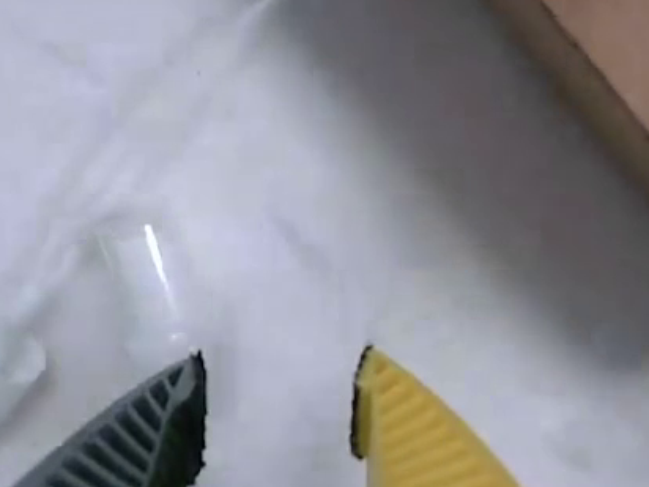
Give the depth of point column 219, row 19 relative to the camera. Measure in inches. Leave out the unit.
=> 5.6
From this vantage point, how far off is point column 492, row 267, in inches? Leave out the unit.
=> 6.3
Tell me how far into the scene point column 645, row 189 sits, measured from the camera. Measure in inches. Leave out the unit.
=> 6.1
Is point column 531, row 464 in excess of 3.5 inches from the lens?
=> yes
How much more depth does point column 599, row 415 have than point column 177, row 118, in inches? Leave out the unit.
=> 0.9
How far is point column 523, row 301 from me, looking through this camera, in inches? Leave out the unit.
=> 6.4
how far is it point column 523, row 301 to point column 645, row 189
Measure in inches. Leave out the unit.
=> 1.3
